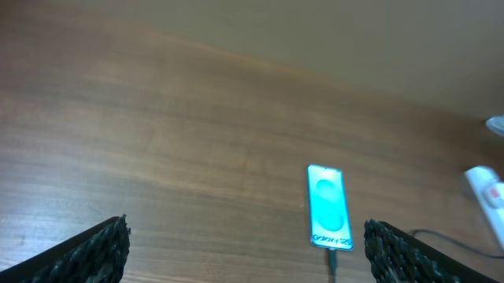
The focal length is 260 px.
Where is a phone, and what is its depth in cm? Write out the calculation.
Position in the image: (329, 216)
Edge pixels: (327, 167), (332, 248)
Size in pixels = √((332 - 327)² + (248 - 167)²) = 81 px
Real size ≈ 14.3 cm
Depth = focal length × real size / size in pixels = 260 × 14.3 / 81 = 45.9 cm
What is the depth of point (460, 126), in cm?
69.9
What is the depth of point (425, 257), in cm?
6.8
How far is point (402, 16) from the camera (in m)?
0.539
